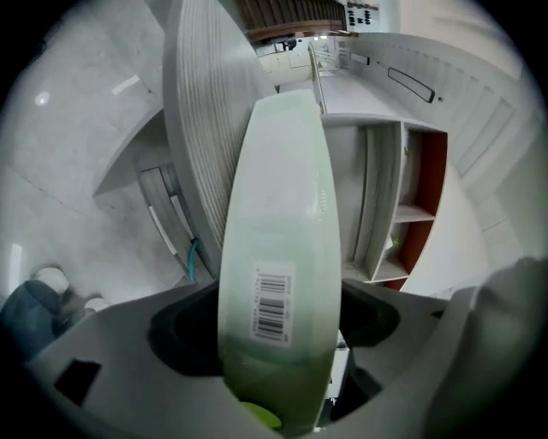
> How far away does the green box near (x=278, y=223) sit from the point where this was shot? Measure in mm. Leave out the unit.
77
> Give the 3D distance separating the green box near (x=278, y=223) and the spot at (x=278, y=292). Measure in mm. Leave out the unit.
40
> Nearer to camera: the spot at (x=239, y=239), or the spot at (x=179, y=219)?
spot at (x=239, y=239)
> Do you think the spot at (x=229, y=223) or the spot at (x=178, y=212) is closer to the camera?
spot at (x=229, y=223)
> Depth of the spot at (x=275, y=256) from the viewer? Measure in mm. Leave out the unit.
72
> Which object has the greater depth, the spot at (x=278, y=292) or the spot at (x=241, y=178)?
spot at (x=241, y=178)
